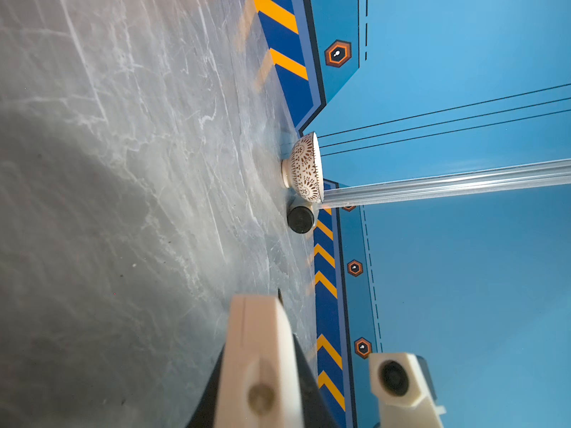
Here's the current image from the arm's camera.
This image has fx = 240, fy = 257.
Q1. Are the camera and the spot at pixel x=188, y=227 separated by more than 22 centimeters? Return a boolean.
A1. False

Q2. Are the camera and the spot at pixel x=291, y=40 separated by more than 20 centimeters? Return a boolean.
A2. True

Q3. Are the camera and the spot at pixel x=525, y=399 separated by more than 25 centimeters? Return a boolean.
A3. True

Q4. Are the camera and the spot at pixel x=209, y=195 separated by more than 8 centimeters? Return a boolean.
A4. True

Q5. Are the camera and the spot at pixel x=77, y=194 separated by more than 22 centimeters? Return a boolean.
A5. False

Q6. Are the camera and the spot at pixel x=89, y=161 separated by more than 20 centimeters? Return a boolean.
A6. False

